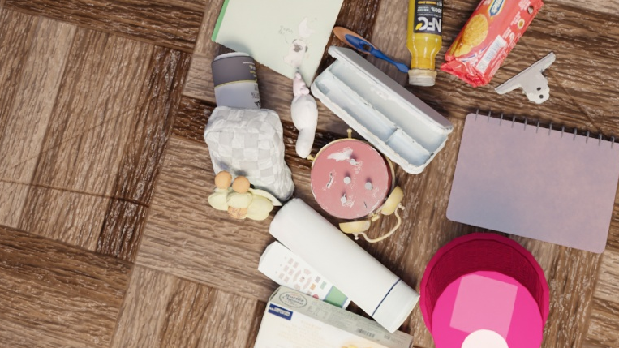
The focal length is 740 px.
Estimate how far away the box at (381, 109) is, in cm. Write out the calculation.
Opposite edges: (328, 49), (446, 141)
Physical span across the line of sight ~ 21.1 cm
Span in pixels = sqrt((446 - 328)**2 + (141 - 49)**2) = 150 px
Distance from the camera = focal length * physical span / span in pixels = 740 * 21.1 / 150 = 104.1 cm
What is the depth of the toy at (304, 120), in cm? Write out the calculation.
Opposite edges: (300, 73), (300, 157)
Physical span across the line of sight ~ 12.3 cm
Span in pixels = 157 - 73 = 84 px
Distance from the camera = focal length * physical span / span in pixels = 740 * 12.3 / 84 = 108.4 cm
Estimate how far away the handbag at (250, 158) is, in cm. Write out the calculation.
Opposite edges: (274, 110), (274, 205)
Physical span across the line of sight ~ 13.2 cm
Span in pixels = 205 - 110 = 95 px
Distance from the camera = focal length * physical span / span in pixels = 740 * 13.2 / 95 = 102.8 cm
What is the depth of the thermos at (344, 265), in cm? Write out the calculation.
Opposite edges: (277, 211), (408, 316)
Physical span across the line of sight ~ 23.8 cm
Span in pixels = sqrt((408 - 277)**2 + (316 - 211)**2) = 168 px
Distance from the camera = focal length * physical span / span in pixels = 740 * 23.8 / 168 = 104.8 cm
